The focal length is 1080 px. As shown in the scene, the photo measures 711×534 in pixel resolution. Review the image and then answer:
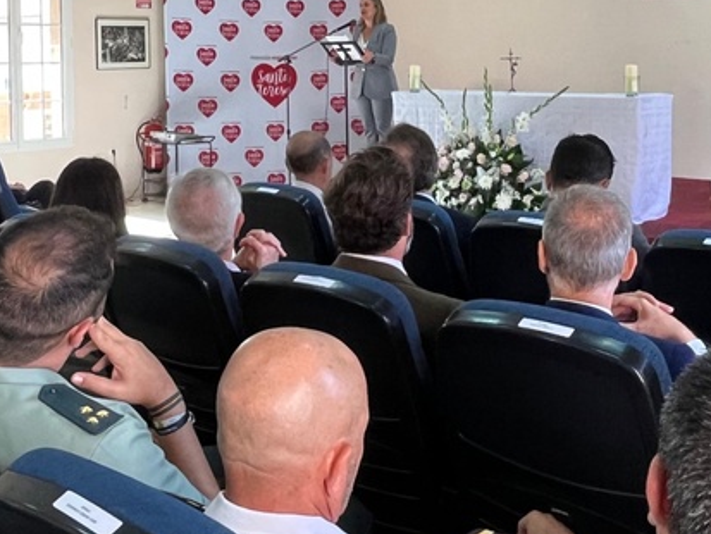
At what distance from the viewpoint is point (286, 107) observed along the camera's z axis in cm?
1079

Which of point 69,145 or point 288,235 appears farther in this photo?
point 69,145

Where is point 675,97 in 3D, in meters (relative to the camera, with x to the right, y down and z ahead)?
(2.63, -1.40, 9.12)

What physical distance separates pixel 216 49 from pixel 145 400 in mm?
8820

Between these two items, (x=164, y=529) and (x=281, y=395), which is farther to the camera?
(x=281, y=395)

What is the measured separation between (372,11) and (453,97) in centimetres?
152

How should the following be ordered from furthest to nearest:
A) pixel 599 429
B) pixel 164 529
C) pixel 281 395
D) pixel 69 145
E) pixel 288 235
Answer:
pixel 69 145
pixel 288 235
pixel 599 429
pixel 281 395
pixel 164 529

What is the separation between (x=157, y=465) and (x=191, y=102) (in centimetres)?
890

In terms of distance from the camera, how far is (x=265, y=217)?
13.4 feet

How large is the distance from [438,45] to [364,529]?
881 cm

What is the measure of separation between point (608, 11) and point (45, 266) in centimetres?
834

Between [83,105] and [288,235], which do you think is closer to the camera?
[288,235]

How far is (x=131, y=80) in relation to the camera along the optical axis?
9987 millimetres

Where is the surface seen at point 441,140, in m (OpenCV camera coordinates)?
(0.60, -0.89, 7.62)

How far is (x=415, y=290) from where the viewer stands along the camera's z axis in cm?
257

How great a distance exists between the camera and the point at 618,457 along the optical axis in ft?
6.18

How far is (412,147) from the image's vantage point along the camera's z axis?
429 centimetres

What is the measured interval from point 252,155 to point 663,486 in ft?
32.0

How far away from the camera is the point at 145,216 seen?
9.35m

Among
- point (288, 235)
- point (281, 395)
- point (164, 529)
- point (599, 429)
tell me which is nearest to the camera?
point (164, 529)

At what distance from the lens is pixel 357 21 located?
32.7 ft

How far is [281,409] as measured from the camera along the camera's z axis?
4.40 ft

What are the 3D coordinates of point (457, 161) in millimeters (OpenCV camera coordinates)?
(538, -566, 5791)
